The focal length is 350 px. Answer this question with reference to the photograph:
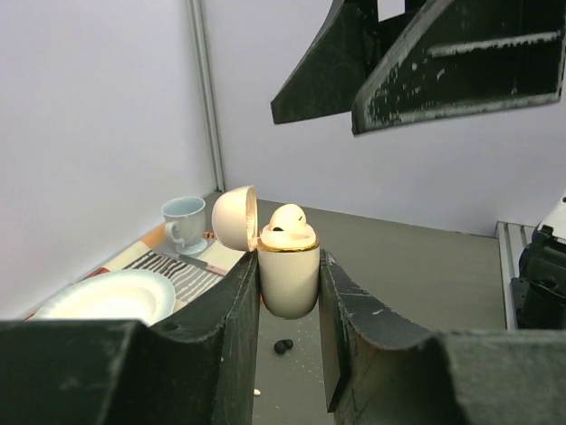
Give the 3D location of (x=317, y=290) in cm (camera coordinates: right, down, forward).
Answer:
(1.3, 2.8, 12.9)

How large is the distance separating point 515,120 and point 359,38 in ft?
2.032

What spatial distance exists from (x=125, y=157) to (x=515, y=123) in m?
0.790

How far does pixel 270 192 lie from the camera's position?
3.249 feet

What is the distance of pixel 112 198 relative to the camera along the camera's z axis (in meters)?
0.740

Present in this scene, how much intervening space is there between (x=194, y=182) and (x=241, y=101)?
25.1cm

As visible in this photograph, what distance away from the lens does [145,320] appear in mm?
527

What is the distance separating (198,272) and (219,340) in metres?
0.617

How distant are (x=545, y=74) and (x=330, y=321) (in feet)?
0.401

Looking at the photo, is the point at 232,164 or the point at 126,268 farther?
the point at 232,164

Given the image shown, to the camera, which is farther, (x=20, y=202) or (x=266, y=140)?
(x=266, y=140)

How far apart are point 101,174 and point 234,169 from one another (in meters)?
0.380

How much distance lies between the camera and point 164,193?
0.873m

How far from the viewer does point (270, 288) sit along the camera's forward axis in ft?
0.403

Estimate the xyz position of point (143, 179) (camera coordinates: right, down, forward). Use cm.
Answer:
(-31.7, -7.4, 80.7)

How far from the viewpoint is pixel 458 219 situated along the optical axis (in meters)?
0.798

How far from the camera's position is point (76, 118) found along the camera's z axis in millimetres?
645

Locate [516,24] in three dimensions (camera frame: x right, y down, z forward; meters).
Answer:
(0.089, -0.071, 0.132)

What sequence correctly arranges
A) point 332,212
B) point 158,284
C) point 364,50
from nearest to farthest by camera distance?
1. point 364,50
2. point 158,284
3. point 332,212

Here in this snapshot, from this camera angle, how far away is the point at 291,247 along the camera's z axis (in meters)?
0.117

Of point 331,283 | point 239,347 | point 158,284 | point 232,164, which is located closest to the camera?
point 239,347

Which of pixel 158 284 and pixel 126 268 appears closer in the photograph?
pixel 158 284

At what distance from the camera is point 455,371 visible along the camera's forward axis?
31 millimetres
